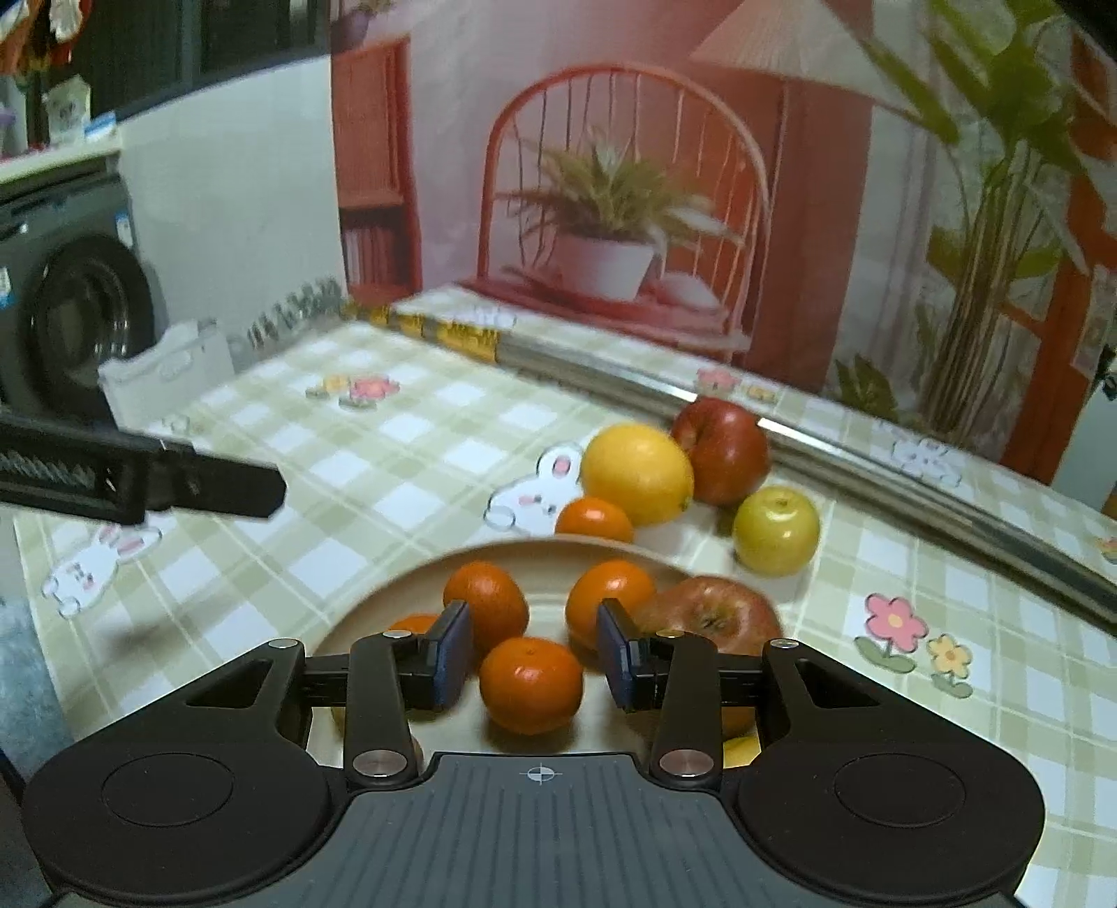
Q: Which way, leftward or rightward in the camera's view, must the red apple near (723, 439) be slid to knock into the mandarin near (529, 679)?
A: leftward
Q: To keep a napkin apart from the green apple near (777, 528), which side of the photo, left or right, should it be placed on?
A: left
Q: By the rule that equal-sized things look smaller with distance, which of two equal-sized objects at these positions would seem smallest, the lemon near (634, 464) or the mandarin near (529, 679)?
A: the lemon
Q: A pointer held at the mandarin near (529, 679) should indicate the green apple near (777, 528). Which way in the image does it aim horizontally, right or left?
A: right
Q: If you crop this photo a little at a time from the top edge, which of the mandarin near (529, 679) or the green apple near (777, 528) gets cut off first?
A: the green apple
Q: Zoomed in at the top of this image and scrolling down, which of the mandarin near (529, 679) or the red apple near (723, 439) comes into view first?
A: the red apple
